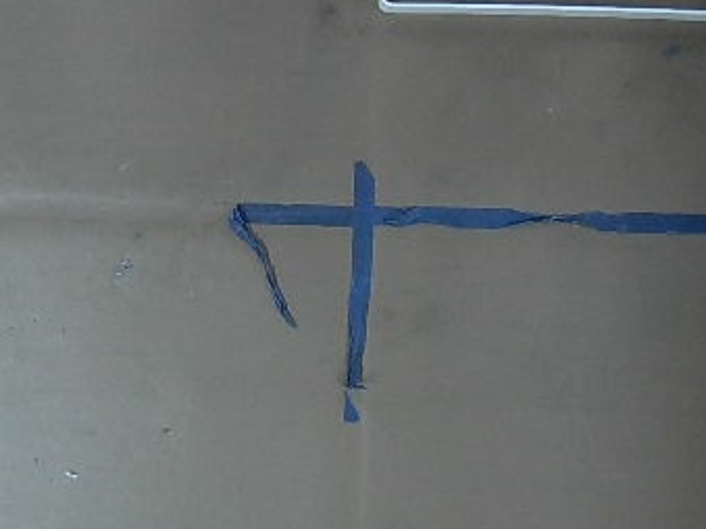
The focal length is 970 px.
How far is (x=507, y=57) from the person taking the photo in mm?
479

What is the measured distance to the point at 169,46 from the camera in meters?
0.468

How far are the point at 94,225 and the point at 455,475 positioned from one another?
217 millimetres

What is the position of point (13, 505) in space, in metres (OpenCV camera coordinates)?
(-0.171, 0.122, 0.472)

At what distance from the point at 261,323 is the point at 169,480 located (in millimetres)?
91

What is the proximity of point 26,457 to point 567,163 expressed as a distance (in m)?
0.304

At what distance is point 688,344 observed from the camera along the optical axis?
1.608ft

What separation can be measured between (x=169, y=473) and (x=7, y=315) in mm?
114

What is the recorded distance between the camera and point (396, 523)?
48.5 centimetres

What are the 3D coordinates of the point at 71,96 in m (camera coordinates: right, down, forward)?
(-0.138, -0.083, 0.466)

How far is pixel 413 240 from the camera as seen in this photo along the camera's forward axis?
48.0 cm

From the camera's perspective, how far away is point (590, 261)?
1.593 feet

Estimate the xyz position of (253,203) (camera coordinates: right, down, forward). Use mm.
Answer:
(-49, -30, 474)

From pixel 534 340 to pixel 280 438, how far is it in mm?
133

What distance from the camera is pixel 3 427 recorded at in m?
0.470

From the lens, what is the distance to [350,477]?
483 mm

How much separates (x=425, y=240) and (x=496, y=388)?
80 millimetres

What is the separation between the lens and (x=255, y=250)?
47.4 centimetres
